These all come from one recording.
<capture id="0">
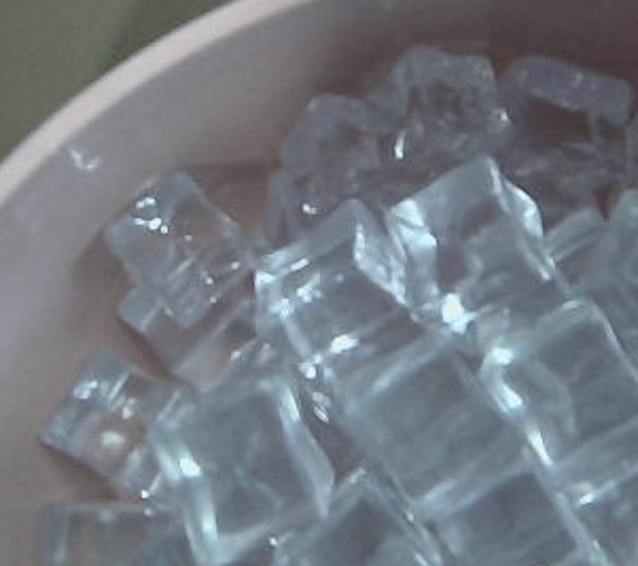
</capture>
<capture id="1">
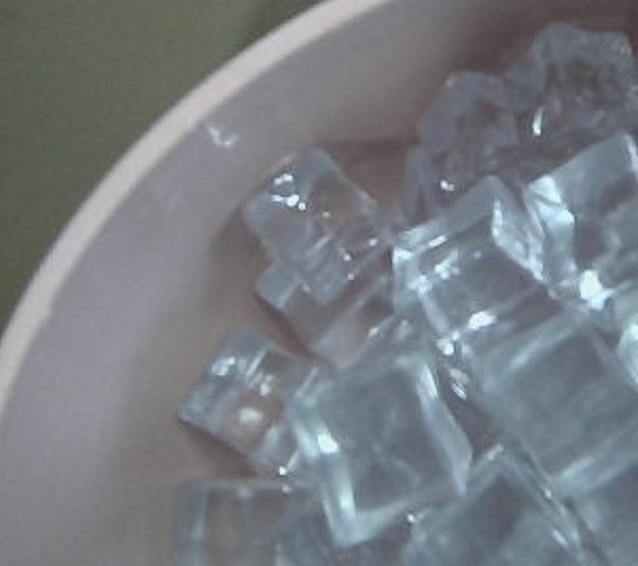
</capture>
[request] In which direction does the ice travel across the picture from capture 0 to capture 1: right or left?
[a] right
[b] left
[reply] [a]
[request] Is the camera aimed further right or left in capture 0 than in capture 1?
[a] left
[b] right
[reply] [b]
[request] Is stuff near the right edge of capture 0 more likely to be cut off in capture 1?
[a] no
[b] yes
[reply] [b]
